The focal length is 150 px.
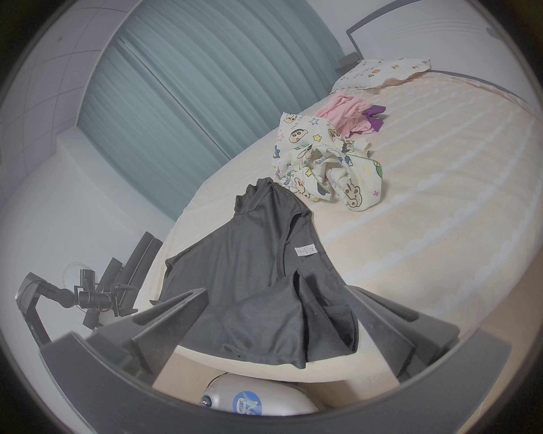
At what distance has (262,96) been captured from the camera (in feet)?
3.98

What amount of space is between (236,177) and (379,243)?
2.436 ft

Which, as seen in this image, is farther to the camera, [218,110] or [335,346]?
[218,110]

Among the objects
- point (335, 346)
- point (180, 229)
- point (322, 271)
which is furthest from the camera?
point (180, 229)

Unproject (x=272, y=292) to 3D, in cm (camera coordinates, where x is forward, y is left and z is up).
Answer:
(19.5, -0.1, -10.7)

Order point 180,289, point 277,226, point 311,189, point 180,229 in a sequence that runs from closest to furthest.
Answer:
point 311,189 < point 277,226 < point 180,289 < point 180,229

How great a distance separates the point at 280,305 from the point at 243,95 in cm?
171.0

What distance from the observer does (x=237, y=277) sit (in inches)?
10.47

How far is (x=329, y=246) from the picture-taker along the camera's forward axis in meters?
0.21

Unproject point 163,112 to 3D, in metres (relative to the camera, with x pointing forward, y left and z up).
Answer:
(1.224, 1.249, 1.214)

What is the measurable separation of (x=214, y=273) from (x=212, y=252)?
0.264ft

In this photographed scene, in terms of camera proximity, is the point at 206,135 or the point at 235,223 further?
the point at 206,135

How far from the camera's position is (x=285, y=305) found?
16.9 cm

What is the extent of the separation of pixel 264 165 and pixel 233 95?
1.22 metres

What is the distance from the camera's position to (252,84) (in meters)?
1.13

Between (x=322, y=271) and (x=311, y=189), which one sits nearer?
(x=322, y=271)

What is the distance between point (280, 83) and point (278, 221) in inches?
61.09

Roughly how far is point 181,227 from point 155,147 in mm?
1502

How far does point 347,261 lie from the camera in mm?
178

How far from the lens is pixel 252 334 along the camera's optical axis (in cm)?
16.1

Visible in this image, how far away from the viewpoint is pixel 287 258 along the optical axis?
238 mm

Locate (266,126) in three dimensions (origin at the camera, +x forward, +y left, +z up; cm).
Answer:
(140.9, 5.2, 95.8)

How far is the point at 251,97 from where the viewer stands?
3.977 feet
